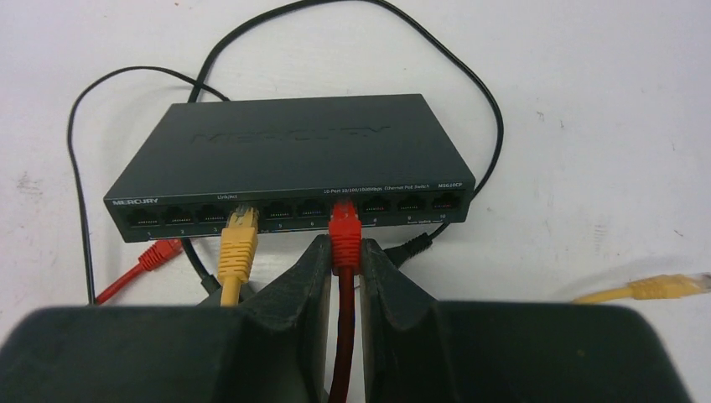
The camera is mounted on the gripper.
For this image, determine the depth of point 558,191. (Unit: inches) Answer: Point 558,191 sits about 9.7 inches away.
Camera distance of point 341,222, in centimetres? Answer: Close to 13.9 centimetres.
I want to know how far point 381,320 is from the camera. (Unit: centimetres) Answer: About 6.6 centimetres.
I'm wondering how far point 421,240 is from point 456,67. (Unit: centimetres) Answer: Roughly 13.1 centimetres.
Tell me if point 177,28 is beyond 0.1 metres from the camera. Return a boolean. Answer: True
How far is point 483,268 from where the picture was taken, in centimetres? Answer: Estimated at 23.4 centimetres.
